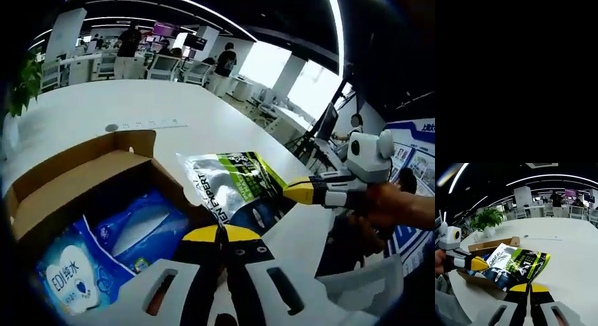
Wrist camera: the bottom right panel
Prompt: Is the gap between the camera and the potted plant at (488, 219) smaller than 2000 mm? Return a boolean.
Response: True

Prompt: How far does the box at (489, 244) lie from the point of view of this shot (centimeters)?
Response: Around 50.5 cm.

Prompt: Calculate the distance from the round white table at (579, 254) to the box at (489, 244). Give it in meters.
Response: Around 0.560 m.

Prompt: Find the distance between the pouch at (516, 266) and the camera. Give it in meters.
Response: Around 0.156 m.

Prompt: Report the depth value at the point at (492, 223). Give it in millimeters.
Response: Around 678 mm.

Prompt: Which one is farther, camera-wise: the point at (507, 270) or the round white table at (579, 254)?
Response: The round white table at (579, 254).

